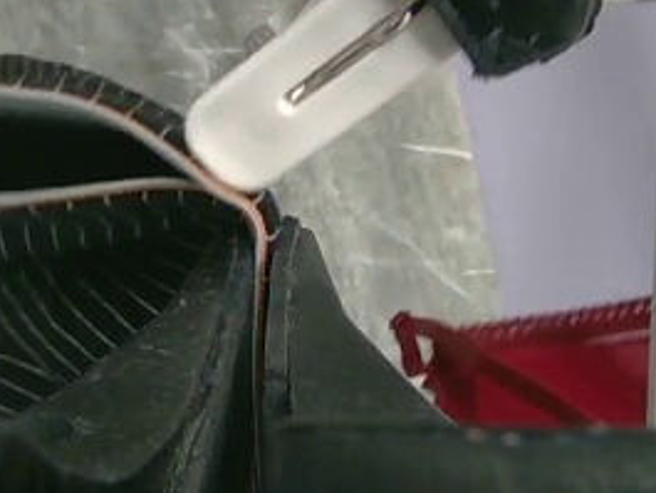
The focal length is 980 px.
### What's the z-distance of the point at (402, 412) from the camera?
3.2 inches.

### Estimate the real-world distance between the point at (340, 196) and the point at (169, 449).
20.7 inches.

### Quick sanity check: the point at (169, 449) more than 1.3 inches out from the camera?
Yes.

